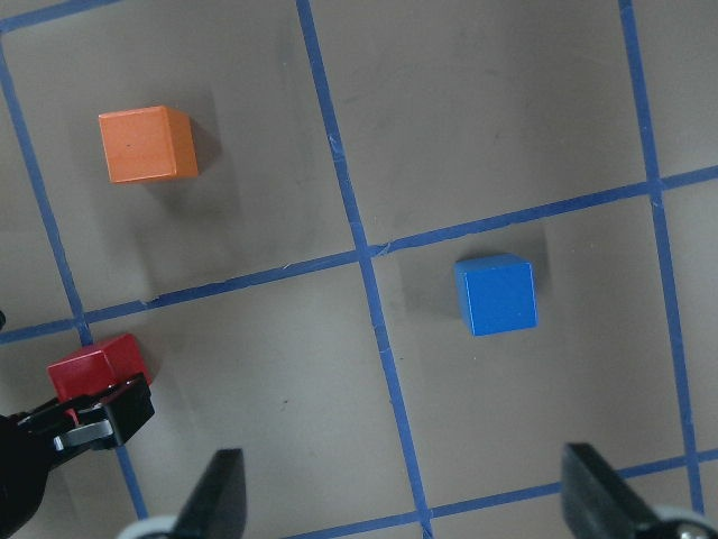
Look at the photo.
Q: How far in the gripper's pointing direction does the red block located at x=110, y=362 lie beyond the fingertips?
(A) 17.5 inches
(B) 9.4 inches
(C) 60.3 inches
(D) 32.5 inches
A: (B) 9.4 inches
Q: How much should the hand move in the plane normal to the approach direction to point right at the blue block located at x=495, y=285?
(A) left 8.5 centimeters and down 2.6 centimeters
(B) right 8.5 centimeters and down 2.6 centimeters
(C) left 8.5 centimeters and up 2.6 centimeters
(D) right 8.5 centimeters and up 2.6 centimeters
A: (D) right 8.5 centimeters and up 2.6 centimeters
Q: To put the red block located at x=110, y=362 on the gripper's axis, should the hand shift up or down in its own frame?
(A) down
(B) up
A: (A) down
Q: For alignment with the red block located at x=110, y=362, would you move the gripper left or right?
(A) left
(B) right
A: (A) left
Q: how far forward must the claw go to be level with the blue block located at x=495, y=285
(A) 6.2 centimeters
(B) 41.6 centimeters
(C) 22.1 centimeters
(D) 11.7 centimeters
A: (C) 22.1 centimeters
